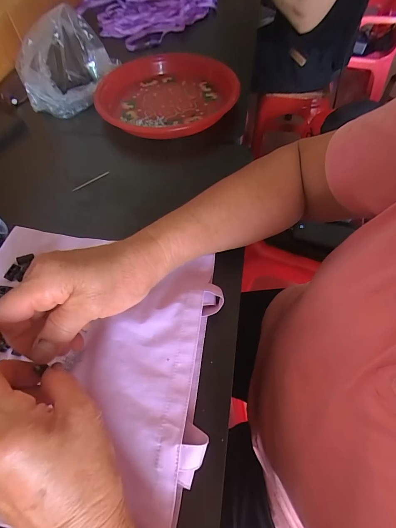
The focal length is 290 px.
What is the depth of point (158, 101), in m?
0.458
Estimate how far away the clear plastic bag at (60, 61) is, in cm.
47.3
